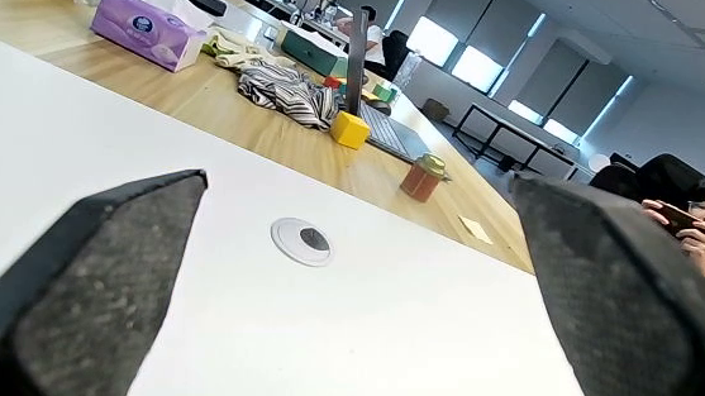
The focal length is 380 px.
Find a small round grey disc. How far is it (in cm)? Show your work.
Location: (295, 235)
Edges: (272, 224), (331, 259)
Size in the image = √((331 − 272)² + (259 − 224)²) = 69 px
True size ≈ 6.1 cm
Distance = focal length × true size / size in the image = 380 × 6.1 / 69 = 33.6 cm
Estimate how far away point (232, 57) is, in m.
0.728
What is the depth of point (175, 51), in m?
0.571
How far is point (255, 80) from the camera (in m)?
0.669
